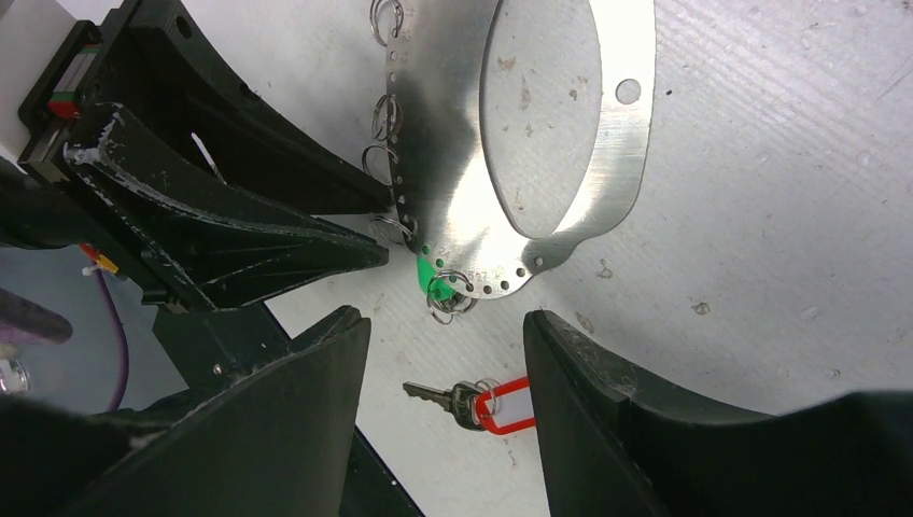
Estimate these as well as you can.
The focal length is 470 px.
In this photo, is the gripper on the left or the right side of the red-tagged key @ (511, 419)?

Left

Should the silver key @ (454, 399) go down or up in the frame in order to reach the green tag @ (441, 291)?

Up

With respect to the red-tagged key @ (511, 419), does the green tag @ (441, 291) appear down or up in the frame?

Up

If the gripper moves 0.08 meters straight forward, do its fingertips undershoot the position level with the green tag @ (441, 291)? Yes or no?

No

